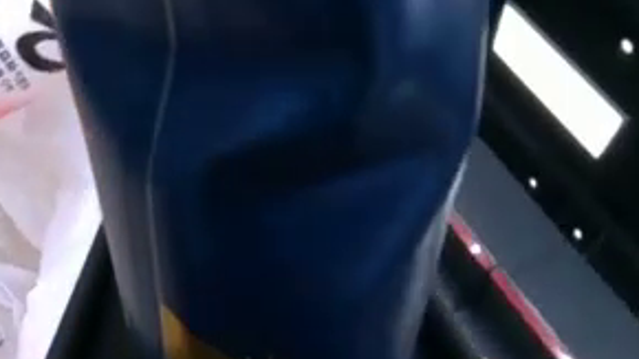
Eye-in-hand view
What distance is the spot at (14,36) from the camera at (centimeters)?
35.5 cm.
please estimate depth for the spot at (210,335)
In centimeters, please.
6.2 cm.
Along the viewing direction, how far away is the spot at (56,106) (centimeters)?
44.3 cm.
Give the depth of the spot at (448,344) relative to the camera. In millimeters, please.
89 mm.
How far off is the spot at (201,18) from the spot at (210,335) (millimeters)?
27 mm.
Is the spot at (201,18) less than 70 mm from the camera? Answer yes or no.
Yes.
